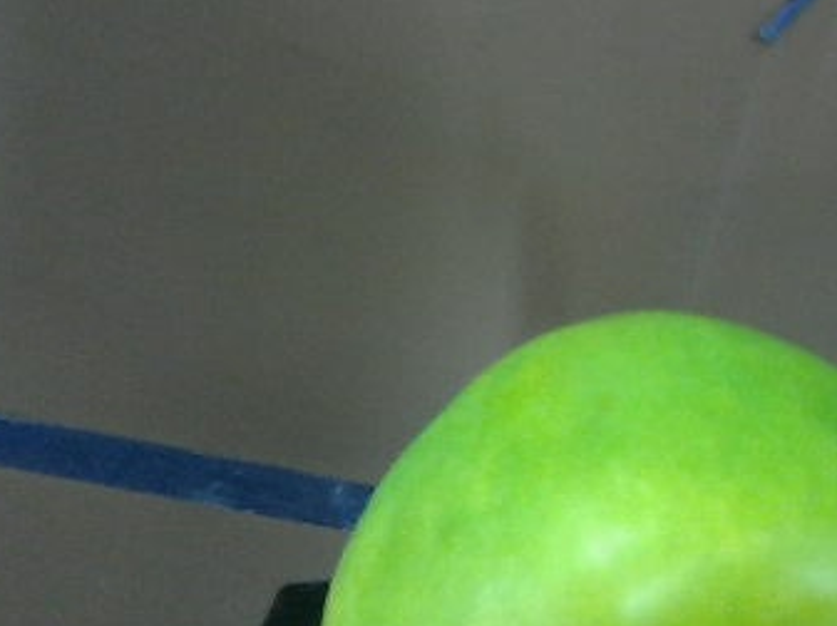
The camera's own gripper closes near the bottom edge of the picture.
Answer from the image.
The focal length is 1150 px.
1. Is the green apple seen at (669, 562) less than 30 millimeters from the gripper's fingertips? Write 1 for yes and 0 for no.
0
